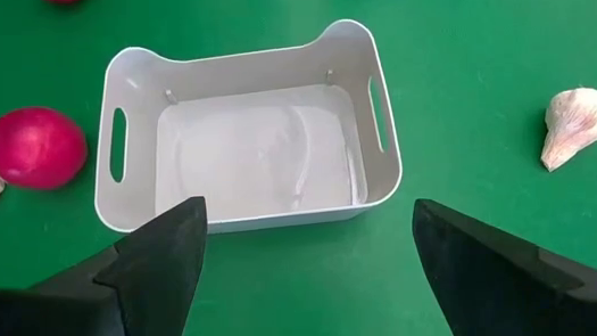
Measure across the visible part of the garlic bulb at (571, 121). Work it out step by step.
Physical span ~ 4.4 cm
Opposite edges: (555, 95), (587, 145)
Span in pixels = sqrt((587 - 555)**2 + (145 - 95)**2) = 59 px
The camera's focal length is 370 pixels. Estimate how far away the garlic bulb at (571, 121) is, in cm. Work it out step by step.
Distance from the camera = focal length * physical span / span in pixels = 370 * 4.4 / 59 = 27.6 cm
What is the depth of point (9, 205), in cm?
32.3
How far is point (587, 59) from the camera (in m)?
0.331
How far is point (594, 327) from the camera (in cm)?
5.3
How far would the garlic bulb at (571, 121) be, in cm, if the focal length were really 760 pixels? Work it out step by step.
Distance from the camera = focal length * physical span / span in pixels = 760 * 4.4 / 59 = 56.7 cm
